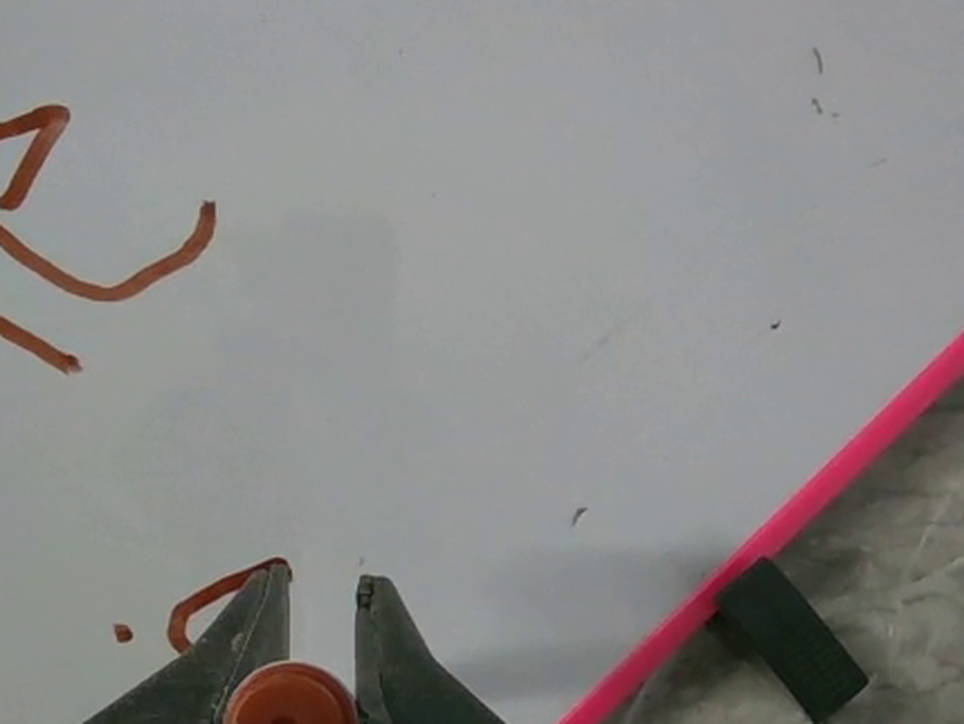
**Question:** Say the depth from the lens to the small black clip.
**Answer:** 19.1 cm

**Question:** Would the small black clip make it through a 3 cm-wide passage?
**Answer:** yes

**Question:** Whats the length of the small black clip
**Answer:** 3.1 cm

